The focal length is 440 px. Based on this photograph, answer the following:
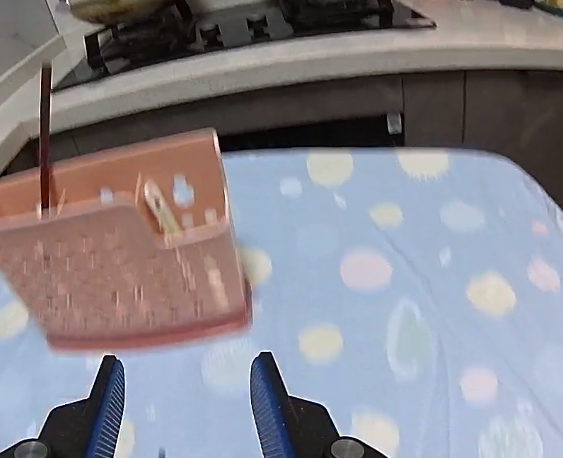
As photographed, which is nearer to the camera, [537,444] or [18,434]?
[537,444]

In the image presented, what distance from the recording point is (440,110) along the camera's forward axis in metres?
0.733

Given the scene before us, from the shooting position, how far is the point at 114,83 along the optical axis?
0.716 metres

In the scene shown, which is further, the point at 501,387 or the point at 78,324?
the point at 78,324

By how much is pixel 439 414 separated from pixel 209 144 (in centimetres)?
24.3

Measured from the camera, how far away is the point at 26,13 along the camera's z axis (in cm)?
92.7

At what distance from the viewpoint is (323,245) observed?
40.9 centimetres

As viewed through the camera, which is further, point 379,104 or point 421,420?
point 379,104

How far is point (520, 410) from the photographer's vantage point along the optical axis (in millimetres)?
259

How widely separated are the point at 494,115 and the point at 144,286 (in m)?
0.712

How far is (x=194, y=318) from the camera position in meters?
0.325

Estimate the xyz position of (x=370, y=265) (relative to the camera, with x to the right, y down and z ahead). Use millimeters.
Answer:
(79, 31, 382)

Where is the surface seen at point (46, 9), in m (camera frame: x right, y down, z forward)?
(-0.647, -0.666, 1.036)

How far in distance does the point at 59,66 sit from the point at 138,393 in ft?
3.084

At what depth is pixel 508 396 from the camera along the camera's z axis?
0.269 m

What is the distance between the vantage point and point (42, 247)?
0.861 feet

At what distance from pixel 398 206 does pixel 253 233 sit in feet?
0.493
